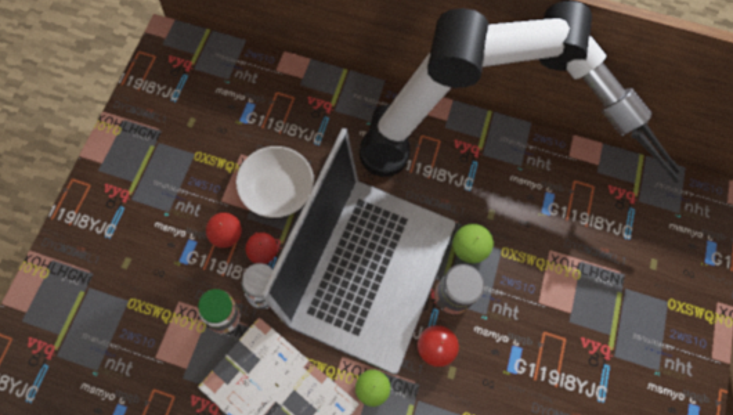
The bowl at column 274, row 181 is at a depth of 131.2 cm.
Judging by eye, the can at column 459, row 289 is 115.1 cm from the camera.
In terms of distance to the camera, between pixel column 563, row 47 and pixel column 534, row 75 the larger belongs to pixel column 534, row 75.
The direct distance between the can at column 459, row 289 and pixel column 534, row 75 works out to 50.1 cm.
The camera sees the jar at column 256, row 284 at a depth of 112.8 cm.
